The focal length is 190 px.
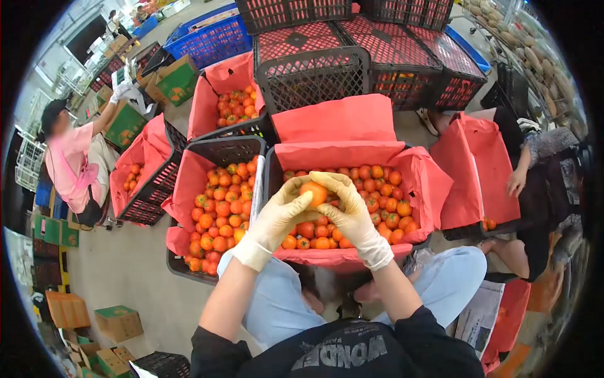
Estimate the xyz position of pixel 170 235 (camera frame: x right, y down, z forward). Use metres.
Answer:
(-0.444, 0.138, 0.549)

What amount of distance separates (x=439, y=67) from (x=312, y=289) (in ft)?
3.341

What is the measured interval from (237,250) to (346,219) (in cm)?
18.4

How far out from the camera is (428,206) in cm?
48.2

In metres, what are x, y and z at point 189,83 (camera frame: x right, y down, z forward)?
(-0.756, -0.766, 1.013)

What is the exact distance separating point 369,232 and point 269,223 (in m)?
0.169

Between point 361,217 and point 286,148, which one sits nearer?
point 361,217

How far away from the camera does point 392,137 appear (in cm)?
60.2

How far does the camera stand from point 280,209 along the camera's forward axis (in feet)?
0.966

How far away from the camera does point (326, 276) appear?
0.706 metres

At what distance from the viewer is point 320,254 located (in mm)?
488

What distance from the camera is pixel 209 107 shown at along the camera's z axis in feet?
2.600

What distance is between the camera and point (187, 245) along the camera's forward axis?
0.626 m

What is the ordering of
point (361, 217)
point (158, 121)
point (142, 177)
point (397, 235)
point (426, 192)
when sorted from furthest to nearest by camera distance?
point (142, 177), point (158, 121), point (397, 235), point (426, 192), point (361, 217)

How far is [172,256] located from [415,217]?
0.854m

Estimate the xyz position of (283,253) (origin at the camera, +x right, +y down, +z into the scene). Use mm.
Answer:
(-42, 155, 501)

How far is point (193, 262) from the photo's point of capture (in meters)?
0.590

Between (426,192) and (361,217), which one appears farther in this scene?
(426,192)

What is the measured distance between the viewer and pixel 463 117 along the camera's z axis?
53.0 centimetres

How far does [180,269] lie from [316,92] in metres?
0.787

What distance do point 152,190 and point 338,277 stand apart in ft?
2.945

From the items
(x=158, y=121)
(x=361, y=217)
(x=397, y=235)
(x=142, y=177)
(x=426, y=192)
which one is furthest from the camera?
(x=142, y=177)
